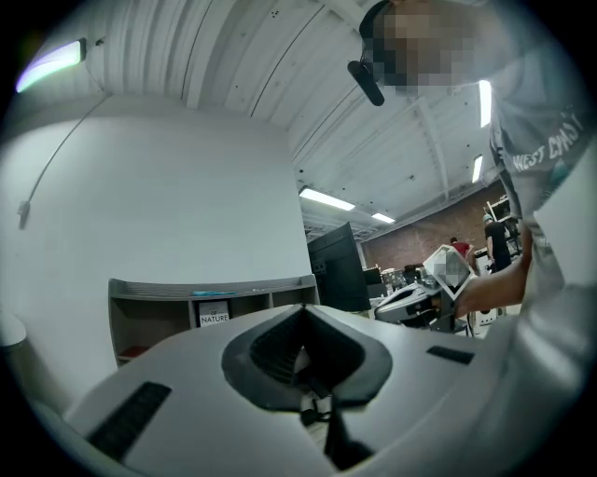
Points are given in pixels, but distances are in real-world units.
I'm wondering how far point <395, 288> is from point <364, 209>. 2.12 m.
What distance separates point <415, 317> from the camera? 0.19 m.
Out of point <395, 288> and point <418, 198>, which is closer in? Point <395, 288>.
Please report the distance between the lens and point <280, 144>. 1.21 m.
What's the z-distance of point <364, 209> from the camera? 3.47 m.
